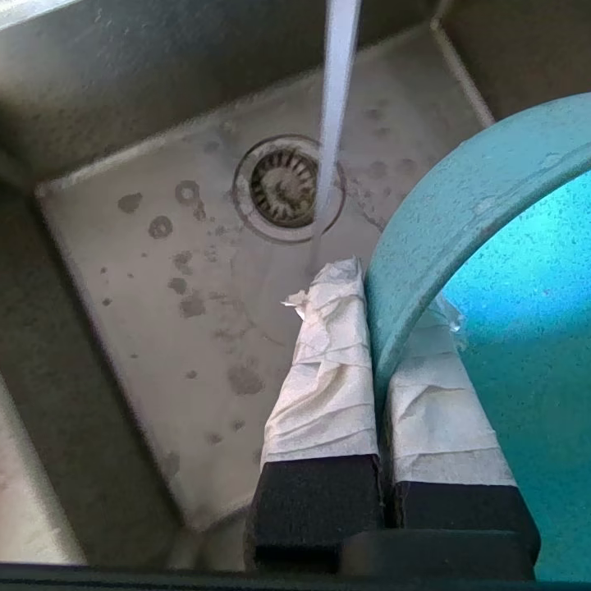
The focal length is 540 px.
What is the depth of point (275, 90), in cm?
55.9
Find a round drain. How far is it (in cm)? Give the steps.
Position in the image: (276, 175)
Edge pixels: (272, 238), (278, 136)
Size in the image = sqrt((278 - 272)^2 + (238 - 136)^2) = 102 px
Actual size: about 10.8 cm
Depth = focal length * actual size / size in the image = 540 * 10.8 / 102 = 57.2 cm
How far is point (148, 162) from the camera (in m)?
0.540
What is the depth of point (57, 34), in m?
0.370
